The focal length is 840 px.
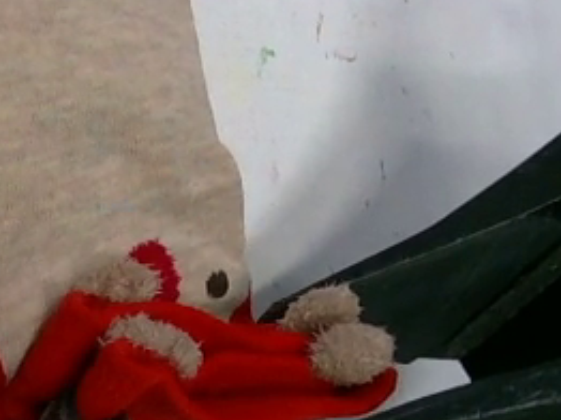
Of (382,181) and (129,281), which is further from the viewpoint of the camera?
(382,181)

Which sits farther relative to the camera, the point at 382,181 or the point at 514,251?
the point at 382,181

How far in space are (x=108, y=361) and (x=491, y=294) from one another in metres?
0.118

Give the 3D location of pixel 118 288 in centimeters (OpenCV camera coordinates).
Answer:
(-2.9, 1.4, 14.9)

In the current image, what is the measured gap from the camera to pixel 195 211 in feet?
0.590

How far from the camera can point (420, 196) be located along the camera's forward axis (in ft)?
1.005

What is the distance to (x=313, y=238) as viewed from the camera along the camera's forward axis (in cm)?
24.2

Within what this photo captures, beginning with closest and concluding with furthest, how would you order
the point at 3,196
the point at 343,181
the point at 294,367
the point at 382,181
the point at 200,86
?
the point at 3,196, the point at 294,367, the point at 200,86, the point at 343,181, the point at 382,181

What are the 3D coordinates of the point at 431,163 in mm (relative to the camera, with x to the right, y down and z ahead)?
(52, -15, 316)

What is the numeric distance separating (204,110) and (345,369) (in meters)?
0.067

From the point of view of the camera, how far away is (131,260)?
0.515 ft

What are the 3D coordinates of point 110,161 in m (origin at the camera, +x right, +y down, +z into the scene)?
(-0.033, -0.009, 0.163)

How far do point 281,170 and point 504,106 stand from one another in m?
0.184

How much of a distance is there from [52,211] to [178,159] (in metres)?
0.039

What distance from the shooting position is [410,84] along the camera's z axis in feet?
1.006

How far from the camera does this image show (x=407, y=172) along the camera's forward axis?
0.299m

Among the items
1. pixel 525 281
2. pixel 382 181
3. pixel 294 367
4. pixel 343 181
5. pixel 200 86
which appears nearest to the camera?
pixel 294 367

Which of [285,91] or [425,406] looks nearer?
[425,406]

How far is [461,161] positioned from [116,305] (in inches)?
8.61

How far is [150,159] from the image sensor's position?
0.173 metres

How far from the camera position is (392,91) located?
29.5cm

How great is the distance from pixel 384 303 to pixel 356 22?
108mm

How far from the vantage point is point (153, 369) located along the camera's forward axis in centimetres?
13.3
